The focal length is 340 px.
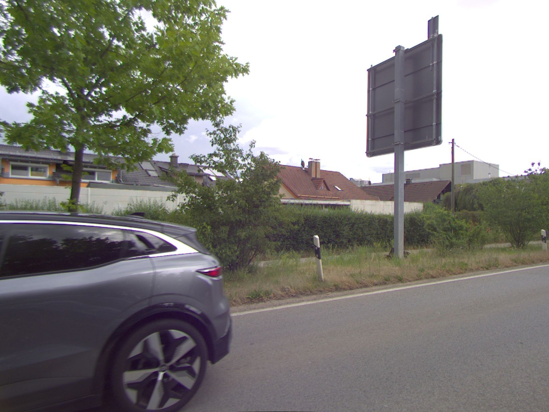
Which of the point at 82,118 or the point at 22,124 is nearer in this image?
the point at 22,124

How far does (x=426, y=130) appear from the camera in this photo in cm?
1162

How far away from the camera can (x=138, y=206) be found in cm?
1215

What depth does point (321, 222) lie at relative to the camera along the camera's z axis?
1571cm

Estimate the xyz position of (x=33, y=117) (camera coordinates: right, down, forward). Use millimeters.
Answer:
(-3916, -1381, 5564)

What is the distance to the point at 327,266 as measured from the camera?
374 inches

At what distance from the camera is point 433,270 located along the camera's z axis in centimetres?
855

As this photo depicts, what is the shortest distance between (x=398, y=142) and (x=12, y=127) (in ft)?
35.6

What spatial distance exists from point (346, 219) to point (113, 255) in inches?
570

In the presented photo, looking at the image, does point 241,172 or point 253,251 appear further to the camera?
point 241,172

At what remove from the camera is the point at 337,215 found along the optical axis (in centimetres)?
1608

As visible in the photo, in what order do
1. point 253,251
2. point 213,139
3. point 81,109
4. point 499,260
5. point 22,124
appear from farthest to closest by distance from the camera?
point 499,260, point 213,139, point 81,109, point 22,124, point 253,251

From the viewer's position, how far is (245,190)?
8.06 m

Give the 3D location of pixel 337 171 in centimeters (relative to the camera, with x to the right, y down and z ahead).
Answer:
(926, -478, 4918)

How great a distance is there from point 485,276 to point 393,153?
17.0 feet

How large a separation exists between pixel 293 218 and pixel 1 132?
589 cm

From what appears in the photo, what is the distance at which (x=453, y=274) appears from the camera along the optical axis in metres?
8.62

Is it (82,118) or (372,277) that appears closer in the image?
(82,118)

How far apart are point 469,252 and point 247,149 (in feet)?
28.0

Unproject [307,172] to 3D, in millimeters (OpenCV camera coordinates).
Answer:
(4349, -4247, 44018)

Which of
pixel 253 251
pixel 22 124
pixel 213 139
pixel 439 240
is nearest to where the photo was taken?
pixel 253 251

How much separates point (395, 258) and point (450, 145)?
15.3 metres

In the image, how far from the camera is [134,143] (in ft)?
19.5
